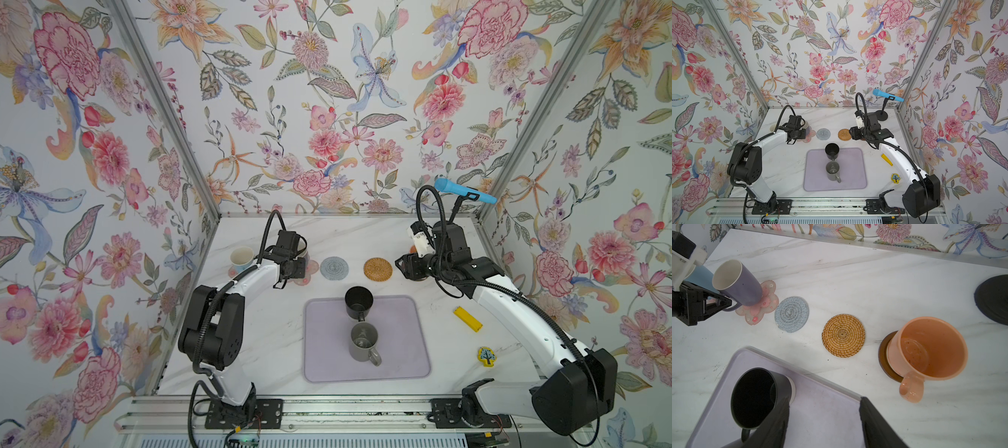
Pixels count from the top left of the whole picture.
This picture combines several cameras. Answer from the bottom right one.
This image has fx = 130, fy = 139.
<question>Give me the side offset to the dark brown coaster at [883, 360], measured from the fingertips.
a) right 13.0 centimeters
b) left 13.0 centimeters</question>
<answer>a</answer>
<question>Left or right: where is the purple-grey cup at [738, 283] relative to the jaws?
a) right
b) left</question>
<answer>b</answer>
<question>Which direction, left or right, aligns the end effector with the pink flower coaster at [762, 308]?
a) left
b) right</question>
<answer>a</answer>
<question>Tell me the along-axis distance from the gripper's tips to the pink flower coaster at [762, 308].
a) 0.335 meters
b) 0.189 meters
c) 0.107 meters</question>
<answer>a</answer>
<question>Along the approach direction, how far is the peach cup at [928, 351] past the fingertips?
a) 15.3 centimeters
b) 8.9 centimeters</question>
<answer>a</answer>
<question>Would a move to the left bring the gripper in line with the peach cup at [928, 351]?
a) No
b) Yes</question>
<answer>a</answer>
